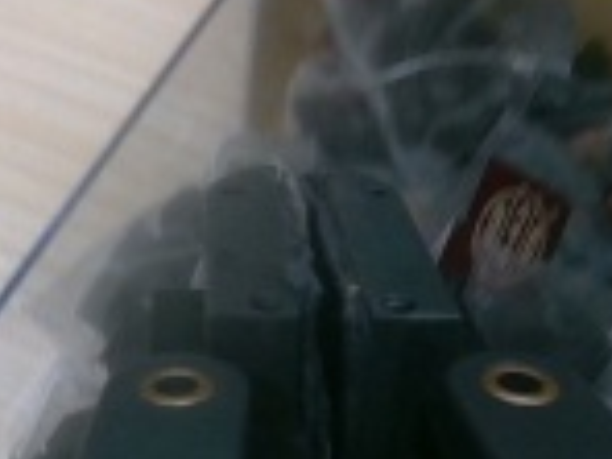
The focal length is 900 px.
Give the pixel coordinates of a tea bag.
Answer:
[150,262]

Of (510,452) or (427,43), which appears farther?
(427,43)

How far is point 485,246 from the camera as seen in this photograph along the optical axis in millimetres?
143

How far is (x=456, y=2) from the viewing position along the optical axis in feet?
0.523

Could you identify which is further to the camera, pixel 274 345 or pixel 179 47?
pixel 179 47

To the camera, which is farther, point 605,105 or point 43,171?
point 43,171

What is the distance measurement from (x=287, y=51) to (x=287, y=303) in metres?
0.091

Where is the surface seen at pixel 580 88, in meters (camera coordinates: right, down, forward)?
(0.049, -0.026, 0.168)

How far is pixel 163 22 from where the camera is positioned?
0.872ft

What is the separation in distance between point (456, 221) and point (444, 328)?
0.065 metres

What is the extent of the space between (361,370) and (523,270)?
7.4cm

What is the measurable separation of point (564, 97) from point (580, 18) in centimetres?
1.4

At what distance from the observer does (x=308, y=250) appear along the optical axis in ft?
0.311

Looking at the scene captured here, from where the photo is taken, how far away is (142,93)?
24.5cm

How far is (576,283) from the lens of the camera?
0.489ft

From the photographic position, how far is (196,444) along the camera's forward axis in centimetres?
6.4

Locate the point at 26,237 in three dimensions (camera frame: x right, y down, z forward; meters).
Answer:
(-0.067, 0.002, 0.211)

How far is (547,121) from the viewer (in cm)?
16.4
